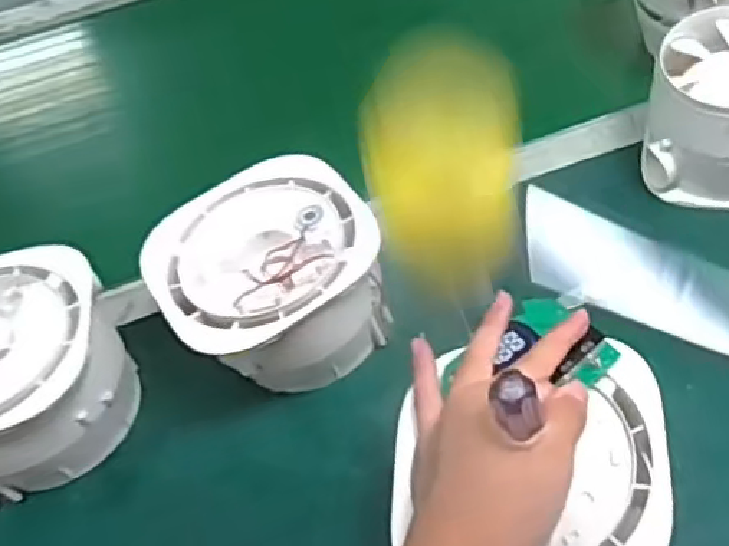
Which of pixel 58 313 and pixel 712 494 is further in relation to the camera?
pixel 58 313

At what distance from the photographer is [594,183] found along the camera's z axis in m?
0.64

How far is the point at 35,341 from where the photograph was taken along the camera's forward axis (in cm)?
57.8

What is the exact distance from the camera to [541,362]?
40.9 cm

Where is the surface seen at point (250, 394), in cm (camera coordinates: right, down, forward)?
(-7.1, 8.4, 61.3)

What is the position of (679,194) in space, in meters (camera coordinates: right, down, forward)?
(0.248, -0.062, 0.610)

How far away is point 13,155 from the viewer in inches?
55.45

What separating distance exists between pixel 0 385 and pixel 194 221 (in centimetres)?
14.7

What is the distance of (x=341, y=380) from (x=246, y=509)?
4.03 inches

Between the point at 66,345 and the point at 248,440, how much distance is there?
125mm

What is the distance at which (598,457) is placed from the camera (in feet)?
1.34

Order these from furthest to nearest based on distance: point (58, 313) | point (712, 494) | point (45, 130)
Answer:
point (45, 130)
point (58, 313)
point (712, 494)

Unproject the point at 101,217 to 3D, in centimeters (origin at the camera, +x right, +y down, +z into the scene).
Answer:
(-41.0, -9.4, 151.2)

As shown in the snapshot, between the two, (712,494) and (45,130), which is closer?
(712,494)

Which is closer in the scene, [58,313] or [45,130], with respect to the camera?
[58,313]

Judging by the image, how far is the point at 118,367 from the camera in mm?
609

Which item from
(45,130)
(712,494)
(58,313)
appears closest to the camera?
(712,494)

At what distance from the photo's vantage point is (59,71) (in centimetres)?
154.0

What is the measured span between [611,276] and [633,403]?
199 mm

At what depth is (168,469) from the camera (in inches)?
23.33

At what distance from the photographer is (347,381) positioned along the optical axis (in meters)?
0.60

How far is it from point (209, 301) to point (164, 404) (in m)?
0.11

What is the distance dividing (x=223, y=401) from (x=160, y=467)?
0.185 feet
